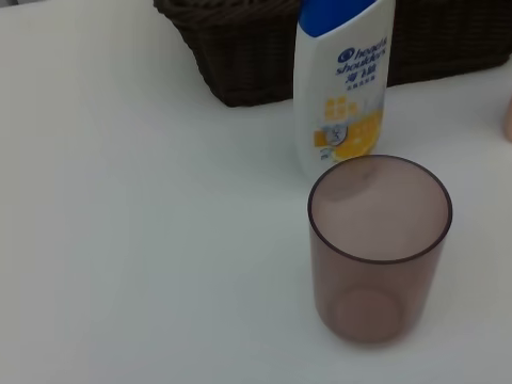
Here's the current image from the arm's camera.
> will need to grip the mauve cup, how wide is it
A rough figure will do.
Approximately 65 millimeters.
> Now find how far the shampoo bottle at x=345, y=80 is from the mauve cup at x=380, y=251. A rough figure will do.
Around 98 millimeters.
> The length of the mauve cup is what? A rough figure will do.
109 millimeters end to end.
